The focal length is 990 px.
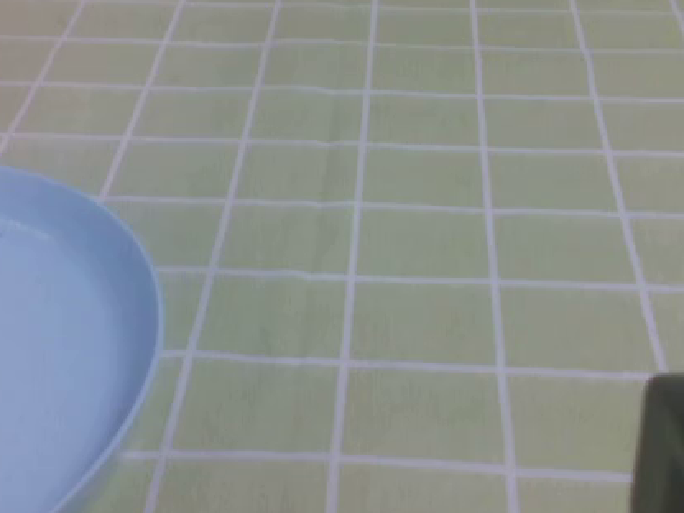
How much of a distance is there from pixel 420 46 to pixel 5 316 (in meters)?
0.245

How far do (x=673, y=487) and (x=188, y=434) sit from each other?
8.09 inches

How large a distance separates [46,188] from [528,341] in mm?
176

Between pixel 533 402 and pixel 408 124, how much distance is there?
6.40 inches

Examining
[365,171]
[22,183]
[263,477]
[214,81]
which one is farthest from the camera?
[214,81]

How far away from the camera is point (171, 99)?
17.42 inches

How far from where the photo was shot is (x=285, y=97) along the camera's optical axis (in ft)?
1.457

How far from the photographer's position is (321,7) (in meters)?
0.514

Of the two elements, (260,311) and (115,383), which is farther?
(260,311)

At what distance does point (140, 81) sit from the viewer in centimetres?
45.4

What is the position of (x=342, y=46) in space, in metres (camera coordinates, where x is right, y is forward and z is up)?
(0.000, 0.481, 0.101)

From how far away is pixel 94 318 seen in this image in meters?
0.326

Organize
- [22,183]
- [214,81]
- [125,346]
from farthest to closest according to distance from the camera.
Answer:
[214,81] > [22,183] > [125,346]

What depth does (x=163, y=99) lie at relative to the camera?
44.2 centimetres

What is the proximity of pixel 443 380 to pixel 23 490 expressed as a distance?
12.7 centimetres

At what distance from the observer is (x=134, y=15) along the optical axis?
19.89 inches

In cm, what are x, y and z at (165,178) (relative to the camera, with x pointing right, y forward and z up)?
(-7.0, 39.5, 3.1)

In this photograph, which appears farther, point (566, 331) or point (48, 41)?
point (48, 41)

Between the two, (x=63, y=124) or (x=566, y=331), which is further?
(x=63, y=124)

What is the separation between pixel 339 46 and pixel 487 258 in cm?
17.0

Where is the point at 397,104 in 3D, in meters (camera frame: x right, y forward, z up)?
(0.024, 0.439, 0.067)

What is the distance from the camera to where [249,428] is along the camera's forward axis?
0.295 m

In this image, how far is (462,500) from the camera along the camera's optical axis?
27.5 cm
